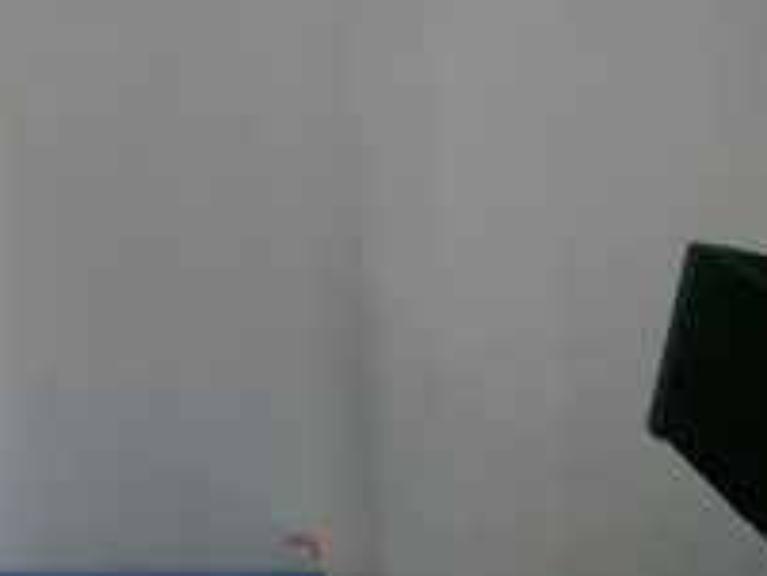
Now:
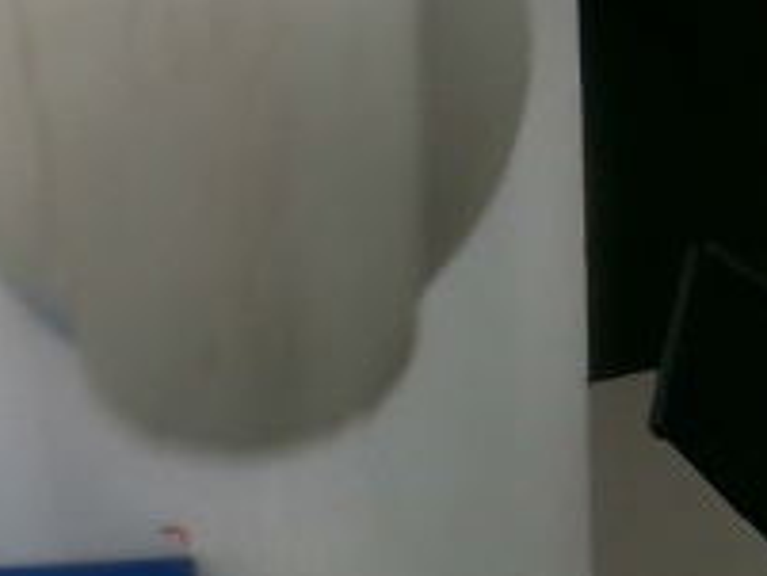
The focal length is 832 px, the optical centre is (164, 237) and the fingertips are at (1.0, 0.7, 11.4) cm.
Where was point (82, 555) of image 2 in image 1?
[199, 565]
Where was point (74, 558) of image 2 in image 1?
[191, 569]
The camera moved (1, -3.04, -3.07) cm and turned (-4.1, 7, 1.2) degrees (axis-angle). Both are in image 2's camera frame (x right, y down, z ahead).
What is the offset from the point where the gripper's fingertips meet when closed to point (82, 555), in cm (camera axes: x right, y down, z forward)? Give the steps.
Same point in image 1: (199, 565)
Lens distortion: small
Corrected for the turn = (199, 565) rotated by (4.1, -7, -1.2) degrees = (104, 499)
Parallax in y = 499 − 555 = -56 px
Pixels from centre = 499 − 237 = 262 px
Depth = (focal length × move down − pixels from centre × move ahead) / parallax = (832 × (-3.04) − 262 × (-3.07)) / (-56) = (-2529.28 − (-804.34)) / (-56) = -1724.94 / (-56) = 30.8 cm
Right of the camera = (x − centre x) × depth / focal length = (82 − 164) × 30.8 / 832 = -3.0 cm
Down from the camera = (y − centre y) × depth / focal length = (555 − 237) × 30.8 / 832 = 11.8 cm
Offset = (right, down, depth) − fingertips = (-3.0, 11.8, 30.8) − (1.0, 0.7, 11.4) = (-4.0, 11.1, 19.4) cm
Between the fingers? no
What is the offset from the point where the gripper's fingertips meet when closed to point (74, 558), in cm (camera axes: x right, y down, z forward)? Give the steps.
Same point in image 1: (191, 569)
Lens distortion: small
Corrected for the turn = (191, 569) rotated by (4.1, -7, -1.2) degrees = (96, 503)
Parallax in y = 503 − 558 = -55 px
Pixels from centre = 503 − 237 = 266 px
Depth = (focal length × move down − pixels from centre × move ahead) / parallax = (832 × (-3.04) − 266 × (-3.07)) / (-55) = (-2529.28 − (-816.62)) / (-55) = -1712.66 / (-55) = 31.1 cm
Right of the camera = (x − centre x) × depth / focal length = (74 − 164) × 31.1 / 832 = -3.4 cm
Down from the camera = (y − centre y) × depth / focal length = (558 − 237) × 31.1 / 832 = 12.0 cm
Offset = (right, down, depth) − fingertips = (-3.4, 12.0, 31.1) − (1.0, 0.7, 11.4) = (-4.4, 11.3, 19.7) cm
Between the fingers? no
